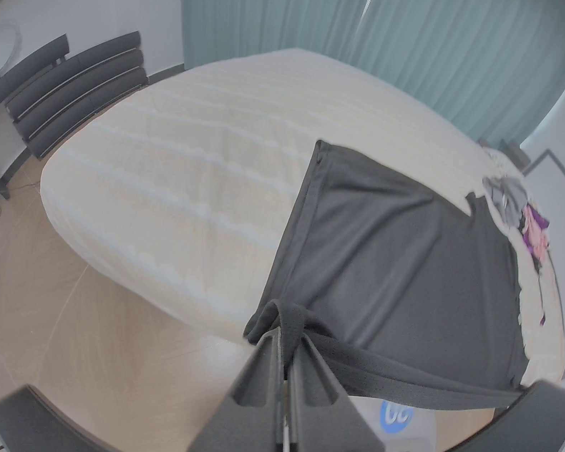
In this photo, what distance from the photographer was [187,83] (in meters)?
0.38

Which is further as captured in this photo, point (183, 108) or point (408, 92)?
point (408, 92)

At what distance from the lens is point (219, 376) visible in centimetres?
42.5

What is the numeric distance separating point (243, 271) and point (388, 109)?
2.320 feet

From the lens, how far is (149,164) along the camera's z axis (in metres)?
0.22

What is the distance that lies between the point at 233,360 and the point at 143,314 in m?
0.32

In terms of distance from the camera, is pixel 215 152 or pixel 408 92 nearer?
pixel 215 152

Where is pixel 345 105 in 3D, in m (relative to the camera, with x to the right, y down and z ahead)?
(0.168, -0.333, 0.445)

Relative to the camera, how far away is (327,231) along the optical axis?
0.680 feet

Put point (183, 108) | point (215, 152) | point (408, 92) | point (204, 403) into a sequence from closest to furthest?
point (215, 152) → point (183, 108) → point (204, 403) → point (408, 92)

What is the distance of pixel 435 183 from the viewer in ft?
1.11

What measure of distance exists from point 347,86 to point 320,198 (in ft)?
2.01

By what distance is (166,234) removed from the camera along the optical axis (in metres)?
0.18

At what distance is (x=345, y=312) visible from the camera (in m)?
0.17

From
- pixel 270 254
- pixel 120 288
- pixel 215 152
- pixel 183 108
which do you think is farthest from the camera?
pixel 120 288

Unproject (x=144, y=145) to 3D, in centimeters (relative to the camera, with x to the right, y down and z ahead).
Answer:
(-21.1, -12.7, 23.5)

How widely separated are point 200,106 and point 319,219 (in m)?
0.33

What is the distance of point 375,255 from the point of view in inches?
7.92

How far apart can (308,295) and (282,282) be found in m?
0.03

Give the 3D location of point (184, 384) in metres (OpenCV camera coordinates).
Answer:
(-0.288, 0.449, 0.387)

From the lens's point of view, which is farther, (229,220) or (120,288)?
(120,288)

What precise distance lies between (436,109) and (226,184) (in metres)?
1.81

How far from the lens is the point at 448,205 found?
0.978 feet
